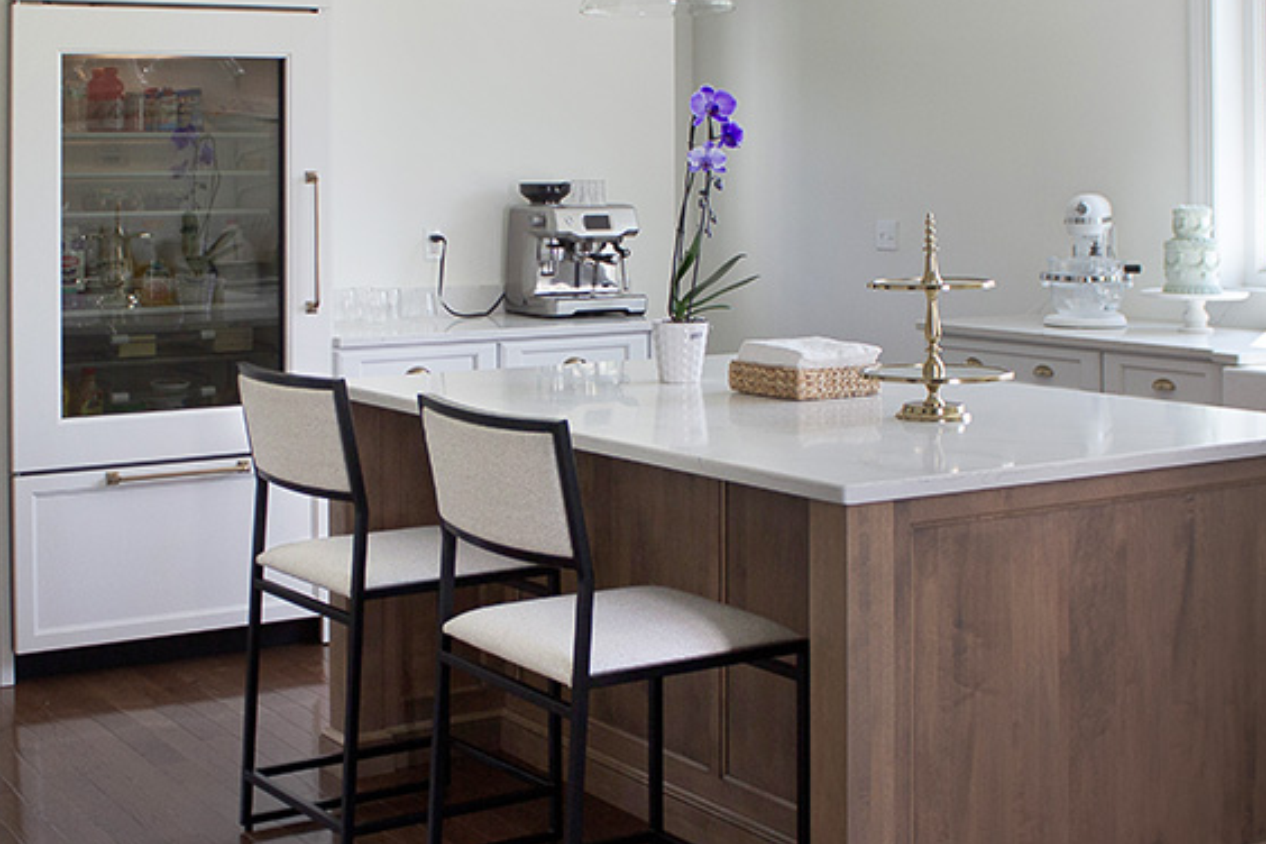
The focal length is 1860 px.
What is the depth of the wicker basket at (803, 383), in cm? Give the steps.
Edge pixels: (727, 376), (879, 385)
Real size ≈ 28.4 cm
Size in pixels = √((879 - 727)² + (385 - 376)²) = 152 px
Depth = focal length × real size / size in pixels = 1860 × 28.4 / 152 = 347.5 cm
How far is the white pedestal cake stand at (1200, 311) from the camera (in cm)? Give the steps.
Edge pixels: (1140, 294), (1249, 295)
Real size ≈ 30.5 cm
Size in pixels = √((1249 - 1140)² + (295 - 294)²) = 109 px
Depth = focal length × real size / size in pixels = 1860 × 30.5 / 109 = 520.5 cm
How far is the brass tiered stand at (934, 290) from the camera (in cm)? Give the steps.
Edge pixels: (931, 214), (931, 423)
Real size ≈ 35.8 cm
Size in pixels = 423 - 214 = 209 px
Depth = focal length × real size / size in pixels = 1860 × 35.8 / 209 = 318.6 cm
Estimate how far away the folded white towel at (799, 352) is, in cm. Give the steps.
Edge pixels: (737, 352), (881, 352)
Real size ≈ 27.2 cm
Size in pixels = 881 - 737 = 144 px
Depth = focal length × real size / size in pixels = 1860 × 27.2 / 144 = 351.3 cm
